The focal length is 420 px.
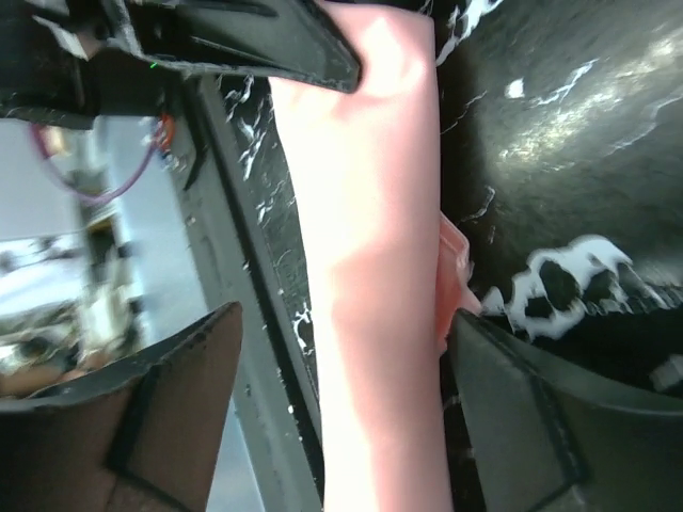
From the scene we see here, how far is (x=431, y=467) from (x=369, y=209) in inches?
3.71

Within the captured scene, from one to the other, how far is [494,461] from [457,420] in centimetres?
7.1

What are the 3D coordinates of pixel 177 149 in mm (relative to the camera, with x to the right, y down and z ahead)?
(-159, -104, 392)

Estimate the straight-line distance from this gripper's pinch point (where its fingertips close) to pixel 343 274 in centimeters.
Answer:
1.5

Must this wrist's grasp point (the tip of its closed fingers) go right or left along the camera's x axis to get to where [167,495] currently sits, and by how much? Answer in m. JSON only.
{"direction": "left", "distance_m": 0.038}

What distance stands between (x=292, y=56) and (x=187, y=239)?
1.077 feet

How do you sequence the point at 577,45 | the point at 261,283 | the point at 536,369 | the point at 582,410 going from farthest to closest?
the point at 261,283, the point at 577,45, the point at 536,369, the point at 582,410

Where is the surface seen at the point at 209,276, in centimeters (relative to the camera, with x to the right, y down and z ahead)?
(-12.8, 1.5, 39.2)

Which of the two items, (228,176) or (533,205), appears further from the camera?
(228,176)

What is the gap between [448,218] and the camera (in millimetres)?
158

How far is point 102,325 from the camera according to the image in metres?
0.93

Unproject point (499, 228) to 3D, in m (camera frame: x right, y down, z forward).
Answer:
(0.052, -0.011, 0.141)

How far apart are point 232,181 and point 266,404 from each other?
0.18m

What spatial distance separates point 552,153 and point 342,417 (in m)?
0.11

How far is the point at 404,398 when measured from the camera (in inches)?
5.62

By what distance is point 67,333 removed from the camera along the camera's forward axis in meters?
0.91

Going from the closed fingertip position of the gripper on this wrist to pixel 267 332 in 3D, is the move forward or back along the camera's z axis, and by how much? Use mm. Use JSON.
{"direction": "forward", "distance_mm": 162}

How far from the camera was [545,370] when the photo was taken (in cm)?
8.7

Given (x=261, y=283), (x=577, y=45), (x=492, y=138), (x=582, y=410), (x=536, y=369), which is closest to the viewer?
(x=582, y=410)

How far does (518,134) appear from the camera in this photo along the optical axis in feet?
0.43

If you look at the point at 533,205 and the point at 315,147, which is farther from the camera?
the point at 315,147

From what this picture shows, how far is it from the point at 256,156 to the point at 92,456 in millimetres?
239

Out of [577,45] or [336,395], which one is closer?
[577,45]

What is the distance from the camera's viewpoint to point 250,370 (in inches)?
13.74

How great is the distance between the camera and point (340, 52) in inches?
5.40

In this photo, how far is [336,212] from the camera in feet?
0.49

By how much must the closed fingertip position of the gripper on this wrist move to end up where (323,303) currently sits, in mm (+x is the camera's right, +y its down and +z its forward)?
(-6, -4, 5)
